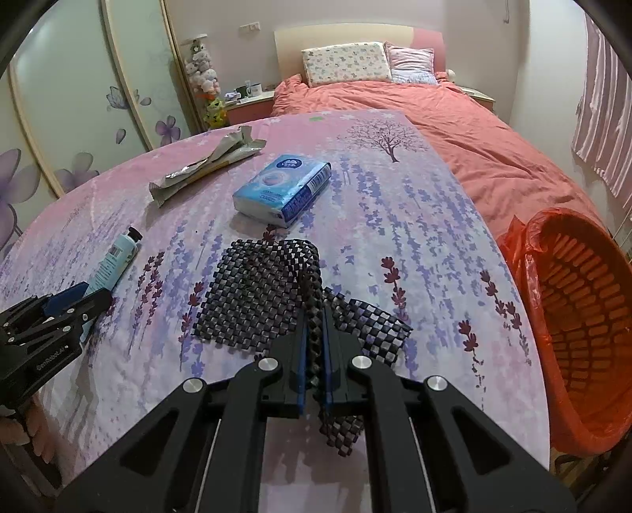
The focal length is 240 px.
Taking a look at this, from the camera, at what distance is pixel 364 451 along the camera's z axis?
3.30 inches

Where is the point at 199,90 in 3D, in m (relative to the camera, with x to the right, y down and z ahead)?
(-0.974, -1.385, 1.507)

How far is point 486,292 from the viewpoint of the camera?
0.125m

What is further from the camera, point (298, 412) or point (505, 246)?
point (505, 246)

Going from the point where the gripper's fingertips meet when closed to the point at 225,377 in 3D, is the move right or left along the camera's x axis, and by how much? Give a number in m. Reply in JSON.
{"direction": "left", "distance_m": 0.049}

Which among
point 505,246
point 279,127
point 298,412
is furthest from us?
point 279,127

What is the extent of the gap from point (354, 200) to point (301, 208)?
4.3 centimetres

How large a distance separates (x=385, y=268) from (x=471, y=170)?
29.44 inches

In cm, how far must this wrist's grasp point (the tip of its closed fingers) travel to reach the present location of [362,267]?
4.5

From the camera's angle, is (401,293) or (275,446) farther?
(401,293)

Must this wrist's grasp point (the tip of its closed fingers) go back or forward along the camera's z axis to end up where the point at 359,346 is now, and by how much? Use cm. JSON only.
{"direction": "back", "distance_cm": 4.4}

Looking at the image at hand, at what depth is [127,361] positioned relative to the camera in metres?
0.116

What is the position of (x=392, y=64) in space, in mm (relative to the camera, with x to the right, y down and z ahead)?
(603, -1524, 1424)

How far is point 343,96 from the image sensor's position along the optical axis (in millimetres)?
1245

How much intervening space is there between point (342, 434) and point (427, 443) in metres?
0.048

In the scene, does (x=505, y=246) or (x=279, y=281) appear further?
(x=505, y=246)

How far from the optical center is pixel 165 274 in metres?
0.161

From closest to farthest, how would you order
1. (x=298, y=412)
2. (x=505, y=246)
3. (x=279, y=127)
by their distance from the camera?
1. (x=298, y=412)
2. (x=505, y=246)
3. (x=279, y=127)

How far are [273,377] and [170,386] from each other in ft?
0.291

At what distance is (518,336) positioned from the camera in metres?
0.103

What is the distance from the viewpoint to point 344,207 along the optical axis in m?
0.185

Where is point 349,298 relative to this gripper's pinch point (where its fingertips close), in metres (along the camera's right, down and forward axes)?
(0.017, -0.013, 0.006)

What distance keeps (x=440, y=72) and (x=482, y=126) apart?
1107 millimetres

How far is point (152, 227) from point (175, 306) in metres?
0.111

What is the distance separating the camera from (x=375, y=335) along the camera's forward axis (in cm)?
11.2

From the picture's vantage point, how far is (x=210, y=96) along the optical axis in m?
1.563

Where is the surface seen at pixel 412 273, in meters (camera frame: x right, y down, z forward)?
(0.058, 0.010, 0.141)
